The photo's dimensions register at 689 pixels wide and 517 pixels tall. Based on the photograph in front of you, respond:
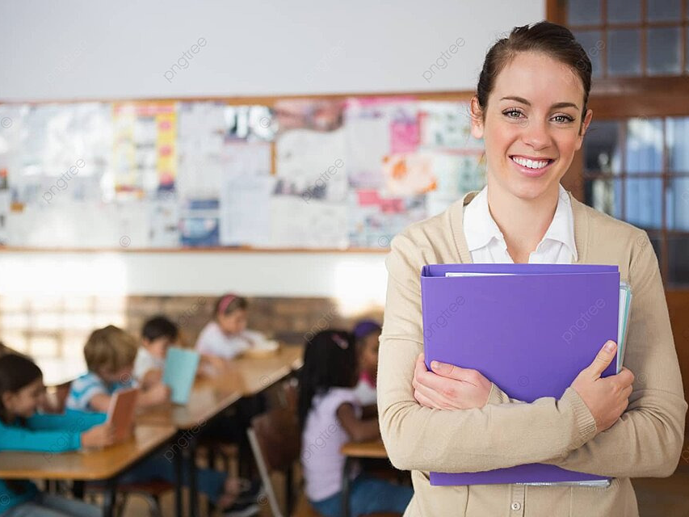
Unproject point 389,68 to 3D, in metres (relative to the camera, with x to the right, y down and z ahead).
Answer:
(0.28, -1.16, 5.29)

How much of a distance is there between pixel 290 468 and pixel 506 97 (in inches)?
102

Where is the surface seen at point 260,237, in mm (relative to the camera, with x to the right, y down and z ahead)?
(-527, -129, 5442)

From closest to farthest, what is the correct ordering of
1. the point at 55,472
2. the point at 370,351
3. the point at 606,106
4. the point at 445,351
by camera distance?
the point at 445,351, the point at 55,472, the point at 370,351, the point at 606,106

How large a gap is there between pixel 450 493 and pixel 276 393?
12.6 ft

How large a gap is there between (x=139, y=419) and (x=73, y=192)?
2.64 metres

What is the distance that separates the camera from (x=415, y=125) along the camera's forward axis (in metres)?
5.28

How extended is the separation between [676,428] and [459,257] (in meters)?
0.38

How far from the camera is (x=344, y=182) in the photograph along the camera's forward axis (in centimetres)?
534

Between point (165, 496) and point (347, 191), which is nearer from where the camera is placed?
point (165, 496)

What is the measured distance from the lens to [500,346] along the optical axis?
1.11 metres

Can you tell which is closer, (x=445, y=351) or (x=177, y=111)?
(x=445, y=351)

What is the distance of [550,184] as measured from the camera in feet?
4.03

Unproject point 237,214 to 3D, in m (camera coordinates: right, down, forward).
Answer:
(-0.67, -0.28, 5.45)

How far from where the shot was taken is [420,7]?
526cm

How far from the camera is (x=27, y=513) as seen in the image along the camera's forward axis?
2871 mm

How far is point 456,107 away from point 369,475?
2560mm

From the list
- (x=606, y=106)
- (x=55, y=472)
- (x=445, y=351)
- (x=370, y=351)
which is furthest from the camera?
(x=606, y=106)

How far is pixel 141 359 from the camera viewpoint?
4357 mm

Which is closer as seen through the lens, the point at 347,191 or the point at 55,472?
the point at 55,472

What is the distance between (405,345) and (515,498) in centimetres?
25

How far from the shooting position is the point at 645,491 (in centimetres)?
455

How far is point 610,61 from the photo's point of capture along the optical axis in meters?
5.07
